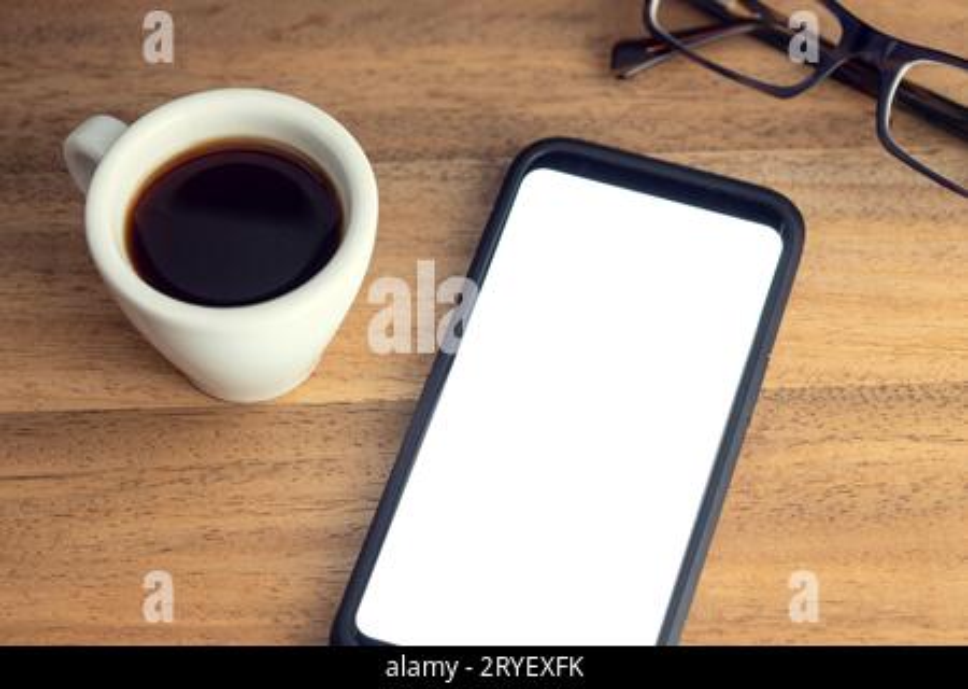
Q1. what is distance between the smartphone @ (x=581, y=408) and the black coffee @ (x=233, y=225)
Tell me briefly.
A1. Approximately 99 mm.

Q2. Along the viewing direction, how far away is the white ceramic mug? Tell me briefly.
A2. The white ceramic mug sits about 504 mm away.

Q3. How far apart, point to point, are the surface at (x=302, y=242) and the surface at (x=399, y=341)? Tell me briefly.
A3. Straight line: 53 mm.

Q4. I want to know how far the black phone case is from the camera. Tell me briefly.
A4. About 554 mm.

Q5. Nearer to camera: the surface at (x=168, y=317), or the surface at (x=263, y=26)? Tell me briefly.
A5. Closer: the surface at (x=168, y=317)

Q6. Let me know whether the smartphone is farther from the camera than 1200 mm.
A6. no

